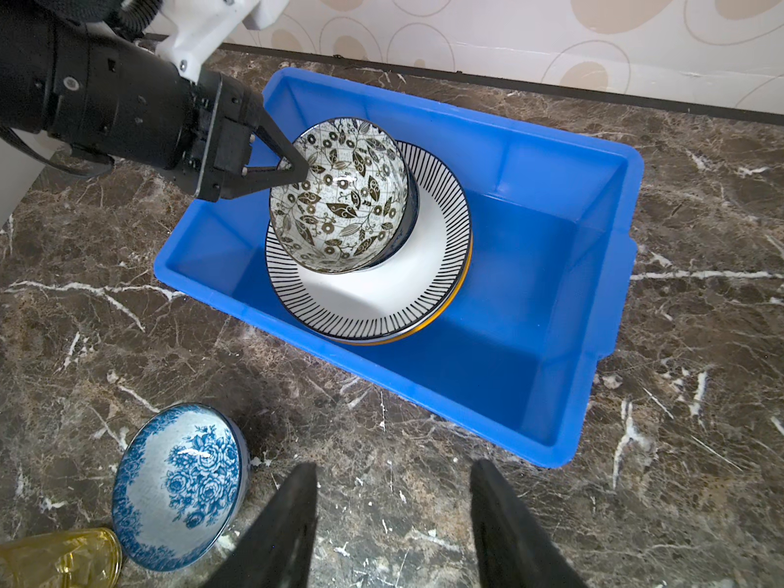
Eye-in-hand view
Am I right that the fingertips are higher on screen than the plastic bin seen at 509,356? No
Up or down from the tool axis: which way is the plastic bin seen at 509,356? Down
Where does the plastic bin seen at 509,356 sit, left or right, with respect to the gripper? Right
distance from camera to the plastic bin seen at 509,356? Around 31.7 cm
